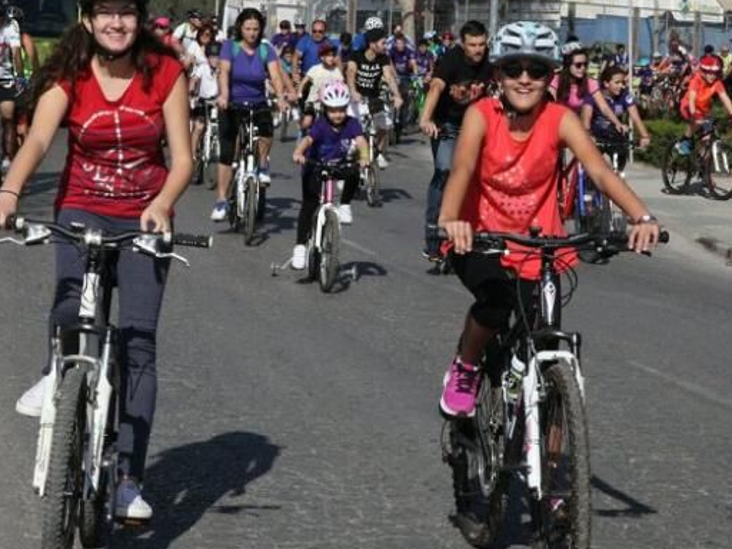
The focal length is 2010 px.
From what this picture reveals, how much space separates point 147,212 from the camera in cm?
598

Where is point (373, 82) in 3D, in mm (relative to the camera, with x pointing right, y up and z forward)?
(89, 2183, 22774)

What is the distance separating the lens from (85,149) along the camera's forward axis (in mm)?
6352

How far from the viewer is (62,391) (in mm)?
5700

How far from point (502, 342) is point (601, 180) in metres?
0.64

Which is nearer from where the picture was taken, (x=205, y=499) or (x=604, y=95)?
(x=205, y=499)

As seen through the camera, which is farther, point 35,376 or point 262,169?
point 262,169

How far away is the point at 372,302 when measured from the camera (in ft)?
44.3

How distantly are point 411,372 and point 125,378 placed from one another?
4395 mm

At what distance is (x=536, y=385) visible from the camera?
19.3 feet

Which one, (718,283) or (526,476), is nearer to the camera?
(526,476)

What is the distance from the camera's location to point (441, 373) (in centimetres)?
1058

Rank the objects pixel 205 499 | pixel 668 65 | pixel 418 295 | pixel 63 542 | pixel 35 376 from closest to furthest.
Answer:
pixel 63 542
pixel 205 499
pixel 35 376
pixel 418 295
pixel 668 65

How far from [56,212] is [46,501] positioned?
1.22 metres

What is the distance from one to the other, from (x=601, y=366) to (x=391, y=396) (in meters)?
1.66

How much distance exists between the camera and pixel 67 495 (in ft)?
18.6

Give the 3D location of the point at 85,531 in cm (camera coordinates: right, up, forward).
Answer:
(-87, -80, 628)

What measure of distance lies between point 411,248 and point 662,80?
23229 millimetres

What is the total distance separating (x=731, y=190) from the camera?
24.6 meters

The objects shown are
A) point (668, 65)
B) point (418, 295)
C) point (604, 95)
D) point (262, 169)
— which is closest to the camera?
point (418, 295)

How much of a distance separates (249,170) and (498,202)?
10.4 meters

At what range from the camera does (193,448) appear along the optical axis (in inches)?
330

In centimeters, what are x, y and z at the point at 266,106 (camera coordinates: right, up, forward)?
(-85, 144, 1720)
